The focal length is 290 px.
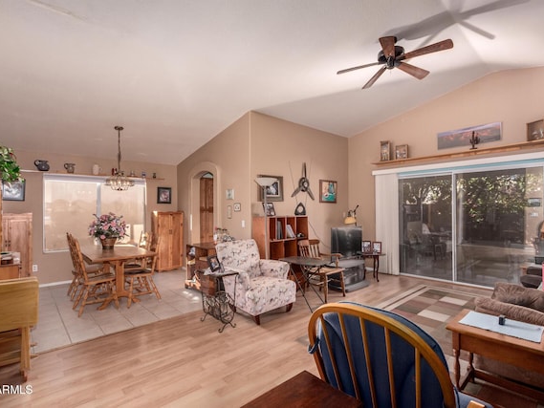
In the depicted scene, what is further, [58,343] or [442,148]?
[442,148]

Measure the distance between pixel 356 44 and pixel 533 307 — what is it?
3151 millimetres

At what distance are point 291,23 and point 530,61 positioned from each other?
3.76 meters

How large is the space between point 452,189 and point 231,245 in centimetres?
411

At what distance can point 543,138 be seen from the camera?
4239 millimetres

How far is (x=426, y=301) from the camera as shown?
4.31m

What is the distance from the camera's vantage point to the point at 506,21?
3177mm

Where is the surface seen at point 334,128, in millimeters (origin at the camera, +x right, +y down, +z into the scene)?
(1291, -1571, 6073)

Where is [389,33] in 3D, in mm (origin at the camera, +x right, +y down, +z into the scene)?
(1326, -1920, 3298)

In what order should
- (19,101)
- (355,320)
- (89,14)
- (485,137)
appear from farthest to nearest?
(485,137)
(19,101)
(89,14)
(355,320)

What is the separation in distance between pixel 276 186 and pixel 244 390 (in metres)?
3.39

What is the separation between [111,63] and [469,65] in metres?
4.94

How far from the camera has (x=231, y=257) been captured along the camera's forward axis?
392 cm

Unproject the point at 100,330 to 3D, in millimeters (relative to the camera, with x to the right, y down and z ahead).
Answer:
(-1948, 1436, 3310)

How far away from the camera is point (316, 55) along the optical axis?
349 centimetres

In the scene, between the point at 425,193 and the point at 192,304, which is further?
the point at 425,193

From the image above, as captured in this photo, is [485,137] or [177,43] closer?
[177,43]

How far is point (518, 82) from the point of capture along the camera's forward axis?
15.0ft

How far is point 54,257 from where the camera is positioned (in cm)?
535

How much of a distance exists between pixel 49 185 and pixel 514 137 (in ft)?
26.4

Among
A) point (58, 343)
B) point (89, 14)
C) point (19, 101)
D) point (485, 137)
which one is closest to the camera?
point (89, 14)

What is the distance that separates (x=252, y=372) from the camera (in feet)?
8.12

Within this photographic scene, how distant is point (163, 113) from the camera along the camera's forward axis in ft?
14.9
